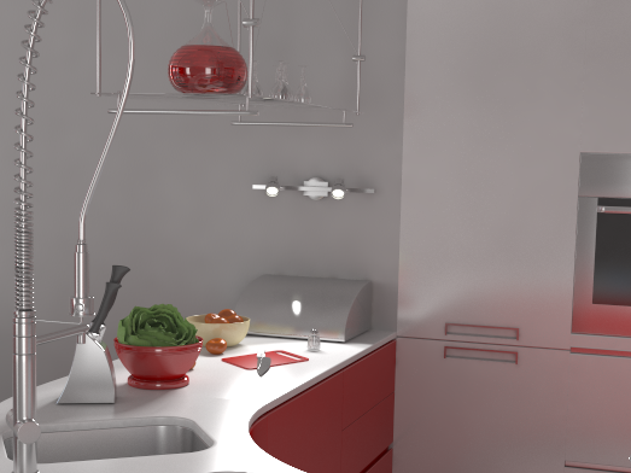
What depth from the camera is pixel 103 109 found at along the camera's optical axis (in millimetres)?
4052

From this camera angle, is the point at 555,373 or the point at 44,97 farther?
the point at 44,97

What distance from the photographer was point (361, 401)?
335cm

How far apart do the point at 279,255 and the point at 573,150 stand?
1098 millimetres

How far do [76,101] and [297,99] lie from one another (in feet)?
3.44

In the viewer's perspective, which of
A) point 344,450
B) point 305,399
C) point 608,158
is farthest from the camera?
point 608,158

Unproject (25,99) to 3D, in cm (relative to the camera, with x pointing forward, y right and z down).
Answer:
(189, -50, -24)

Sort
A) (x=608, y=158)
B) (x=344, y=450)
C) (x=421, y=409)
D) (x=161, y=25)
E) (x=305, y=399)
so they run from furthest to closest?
(x=161, y=25), (x=421, y=409), (x=608, y=158), (x=344, y=450), (x=305, y=399)

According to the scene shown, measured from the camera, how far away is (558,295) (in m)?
3.53

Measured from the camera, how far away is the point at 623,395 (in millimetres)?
3480

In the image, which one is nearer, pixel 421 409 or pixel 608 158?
pixel 608 158

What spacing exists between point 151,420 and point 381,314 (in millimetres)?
1444

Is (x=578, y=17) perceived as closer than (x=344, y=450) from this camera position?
No

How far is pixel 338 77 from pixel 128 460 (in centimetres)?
198

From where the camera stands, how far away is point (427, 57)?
3.63m

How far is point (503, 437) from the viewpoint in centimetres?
362

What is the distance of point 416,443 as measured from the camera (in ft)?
12.2

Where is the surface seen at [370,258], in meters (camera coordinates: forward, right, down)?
(3.74, 0.19, 0.08)

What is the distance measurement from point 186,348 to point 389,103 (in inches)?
53.4

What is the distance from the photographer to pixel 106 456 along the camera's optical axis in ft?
7.89

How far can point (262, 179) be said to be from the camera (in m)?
3.86

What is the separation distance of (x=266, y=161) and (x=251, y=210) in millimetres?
187

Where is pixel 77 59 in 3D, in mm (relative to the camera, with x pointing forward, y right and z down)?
(4075, -890, -661)
